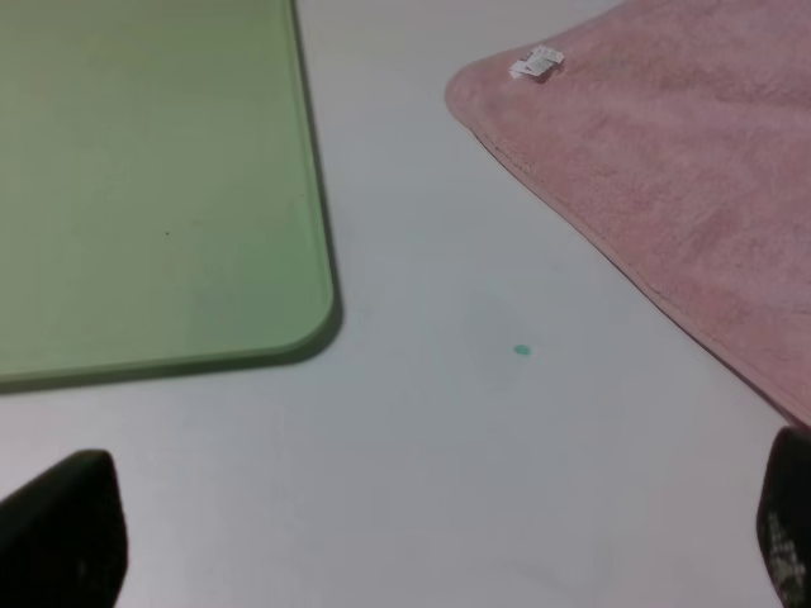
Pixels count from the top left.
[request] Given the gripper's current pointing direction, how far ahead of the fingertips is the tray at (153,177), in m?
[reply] Only counting the approach direction, the tray at (153,177) is forward of the fingertip plane by 0.324m.
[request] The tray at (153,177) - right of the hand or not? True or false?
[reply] False.
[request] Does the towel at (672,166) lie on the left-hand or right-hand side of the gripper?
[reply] To line up with the towel at (672,166), the gripper must shift right.
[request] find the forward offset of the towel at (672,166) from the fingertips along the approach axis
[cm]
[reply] To be level with the towel at (672,166), the gripper must still advance 35.3cm.
